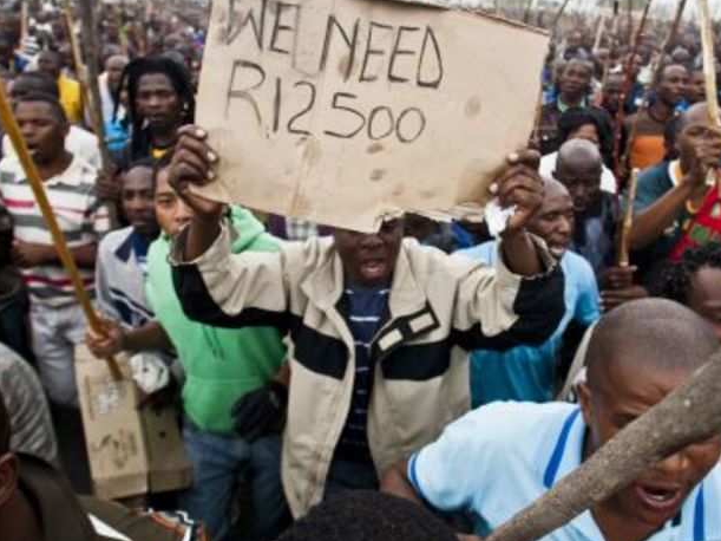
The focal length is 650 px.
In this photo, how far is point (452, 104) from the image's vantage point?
150 cm

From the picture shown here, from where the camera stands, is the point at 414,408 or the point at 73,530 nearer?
the point at 73,530

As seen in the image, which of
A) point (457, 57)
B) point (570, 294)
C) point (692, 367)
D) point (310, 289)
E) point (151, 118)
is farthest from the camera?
point (151, 118)

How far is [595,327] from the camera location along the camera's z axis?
1.53 meters

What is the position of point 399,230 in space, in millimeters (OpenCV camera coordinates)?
(126, -126, 2047)

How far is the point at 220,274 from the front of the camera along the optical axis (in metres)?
1.92

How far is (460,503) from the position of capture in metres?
1.58

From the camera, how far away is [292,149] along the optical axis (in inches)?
61.5

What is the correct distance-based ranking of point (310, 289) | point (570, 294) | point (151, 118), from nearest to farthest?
point (310, 289)
point (570, 294)
point (151, 118)

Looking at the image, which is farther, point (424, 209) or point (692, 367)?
point (424, 209)

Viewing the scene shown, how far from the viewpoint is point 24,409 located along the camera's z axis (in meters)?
2.22

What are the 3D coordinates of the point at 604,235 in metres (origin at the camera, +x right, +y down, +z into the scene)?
(1.39, -0.20, 3.58)

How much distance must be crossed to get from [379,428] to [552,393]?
1033mm

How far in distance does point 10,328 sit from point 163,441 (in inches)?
57.7

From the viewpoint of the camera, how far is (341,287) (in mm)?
2073

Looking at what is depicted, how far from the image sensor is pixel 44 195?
200 centimetres

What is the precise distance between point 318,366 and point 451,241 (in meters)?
1.85

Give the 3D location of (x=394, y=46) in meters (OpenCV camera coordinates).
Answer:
(0.08, -0.51, 1.48)

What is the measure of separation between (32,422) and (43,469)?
2.90 feet

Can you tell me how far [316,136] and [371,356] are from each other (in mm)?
786

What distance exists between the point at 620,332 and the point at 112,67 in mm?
8208

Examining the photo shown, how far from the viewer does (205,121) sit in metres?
1.57

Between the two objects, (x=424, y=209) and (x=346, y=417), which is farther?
(x=346, y=417)
